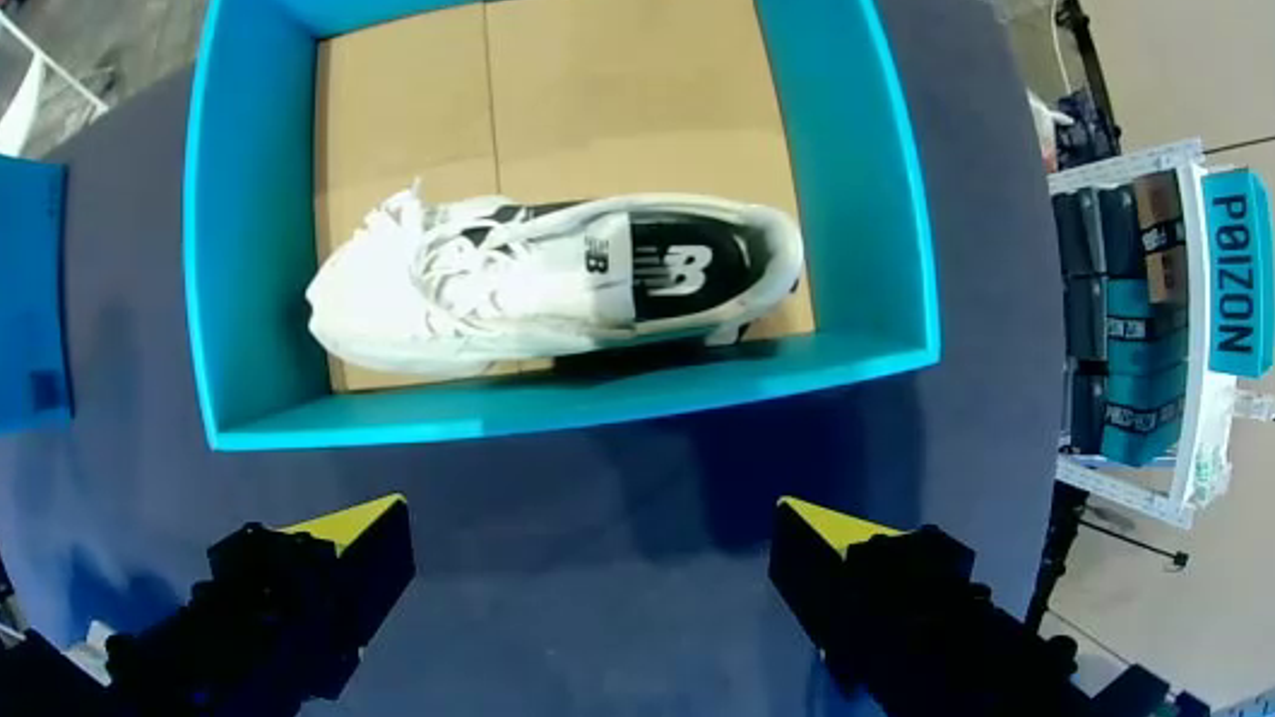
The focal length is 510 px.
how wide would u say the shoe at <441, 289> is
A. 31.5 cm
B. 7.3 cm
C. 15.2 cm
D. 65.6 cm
B
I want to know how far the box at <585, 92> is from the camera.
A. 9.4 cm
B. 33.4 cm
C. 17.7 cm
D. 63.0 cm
B
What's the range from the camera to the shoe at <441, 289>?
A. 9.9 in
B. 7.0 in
A
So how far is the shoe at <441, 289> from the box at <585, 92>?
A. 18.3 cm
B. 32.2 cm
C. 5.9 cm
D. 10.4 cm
A
